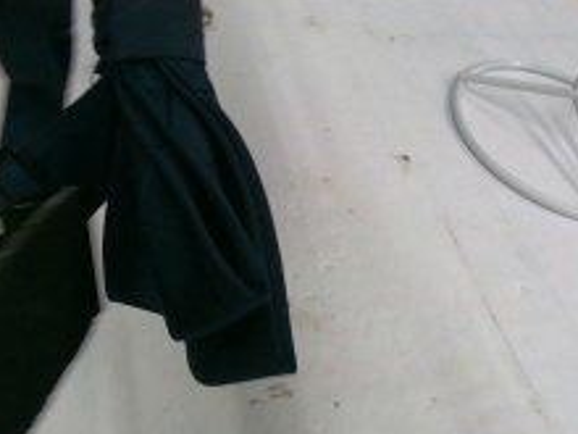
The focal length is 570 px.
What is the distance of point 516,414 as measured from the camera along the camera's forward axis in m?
0.22

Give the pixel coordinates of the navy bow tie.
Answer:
[177, 169]

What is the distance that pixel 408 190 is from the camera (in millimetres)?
286

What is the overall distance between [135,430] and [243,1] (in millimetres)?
277

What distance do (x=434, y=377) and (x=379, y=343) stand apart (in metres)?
0.02

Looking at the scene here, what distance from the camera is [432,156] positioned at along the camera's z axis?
1.003 feet

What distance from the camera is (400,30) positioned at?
38.5cm

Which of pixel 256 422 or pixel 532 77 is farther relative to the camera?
pixel 532 77

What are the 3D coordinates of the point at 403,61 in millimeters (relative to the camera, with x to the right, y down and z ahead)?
(73, -100, 359)

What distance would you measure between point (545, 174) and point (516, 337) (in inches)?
4.51

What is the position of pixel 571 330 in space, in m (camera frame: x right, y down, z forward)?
(0.124, 0.049, 0.250)

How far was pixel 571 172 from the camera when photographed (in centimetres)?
32.1

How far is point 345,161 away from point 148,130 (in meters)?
0.18

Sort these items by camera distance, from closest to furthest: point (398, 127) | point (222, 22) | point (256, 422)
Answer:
1. point (256, 422)
2. point (398, 127)
3. point (222, 22)

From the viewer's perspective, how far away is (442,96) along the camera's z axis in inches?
13.54

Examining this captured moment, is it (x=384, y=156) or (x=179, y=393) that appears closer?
(x=179, y=393)

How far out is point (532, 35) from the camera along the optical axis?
1.366ft

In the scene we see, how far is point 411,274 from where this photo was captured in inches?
9.93
